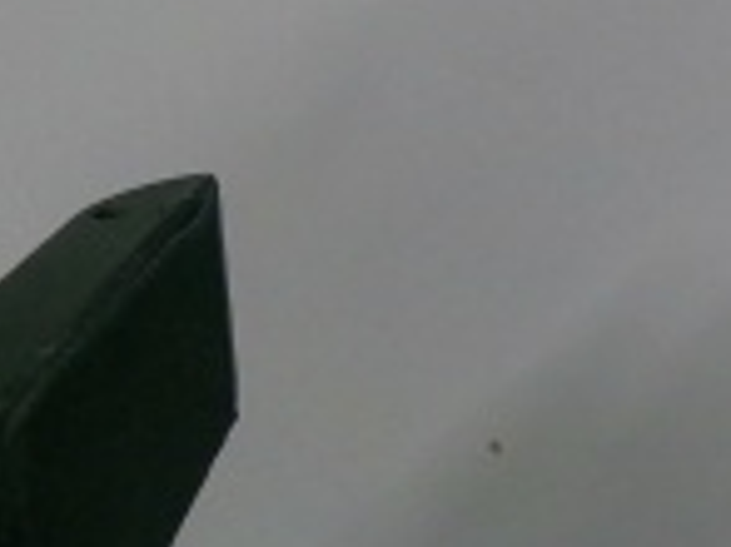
**Give me the depth of the spot at (435, 509). (in cm) Round it. Write numbers in words.**
fourteen centimetres

**Let me know the depth of the spot at (524, 82). (in cm) Round it. Write numbers in words.**
sixteen centimetres

**What's the depth to the spot at (236, 136)? (in cm) Round it. Write numbers in words.**
eighteen centimetres

**Out of the spot at (335, 136) and the spot at (22, 445), which one is the farther away?**
the spot at (335, 136)

**Estimate the camera's range to the spot at (554, 405). (in cm) Round it. Write numbers in words.**
fourteen centimetres

**Find the distance between the spot at (459, 320) and the camera. (in cm) Round it. Write numbers in words.**
fifteen centimetres

**how far between the spot at (435, 509) and the spot at (236, 136)
(in cm) Round it. Write numbers in words.**
seven centimetres

